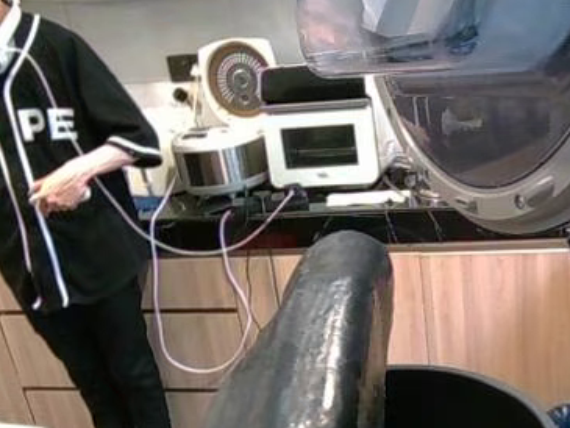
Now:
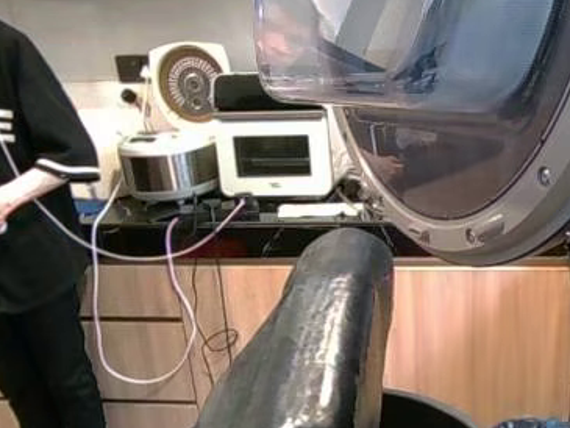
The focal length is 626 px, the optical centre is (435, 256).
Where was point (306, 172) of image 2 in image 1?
[353, 161]
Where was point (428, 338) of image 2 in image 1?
[478, 320]
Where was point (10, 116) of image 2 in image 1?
[71, 114]
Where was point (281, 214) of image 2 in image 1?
[330, 204]
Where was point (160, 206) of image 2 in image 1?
[213, 200]
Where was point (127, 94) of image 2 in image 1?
[178, 93]
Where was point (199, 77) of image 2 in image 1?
[246, 72]
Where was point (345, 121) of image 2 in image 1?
[389, 95]
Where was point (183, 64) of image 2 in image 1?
[230, 61]
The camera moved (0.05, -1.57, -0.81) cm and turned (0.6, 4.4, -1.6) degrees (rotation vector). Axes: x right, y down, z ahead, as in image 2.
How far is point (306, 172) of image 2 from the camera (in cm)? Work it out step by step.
Same point in image 1: (353, 161)
Lens distortion: small
Without the rotation = (353, 161) rotated by (-0.6, -4.4, 1.6) degrees = (306, 164)
Parallax in y = 164 − 172 = -8 px, too small to triangulate
Depth by eye ≈ 125.8 cm
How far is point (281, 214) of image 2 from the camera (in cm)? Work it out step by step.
Same point in image 1: (330, 204)
Lens distortion: small
Without the rotation = (330, 204) rotated by (-0.6, -4.4, 1.6) degrees = (281, 206)
Parallax in y = 206 − 214 = -8 px, too small to triangulate
Depth by eye ≈ 125.6 cm
